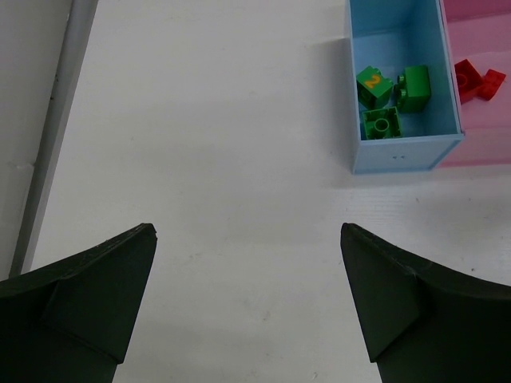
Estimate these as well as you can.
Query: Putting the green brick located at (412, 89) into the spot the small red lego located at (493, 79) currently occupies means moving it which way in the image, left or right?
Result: right
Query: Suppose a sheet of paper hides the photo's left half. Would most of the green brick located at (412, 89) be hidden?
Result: no
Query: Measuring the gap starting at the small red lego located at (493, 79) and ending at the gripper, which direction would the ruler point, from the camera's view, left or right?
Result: left
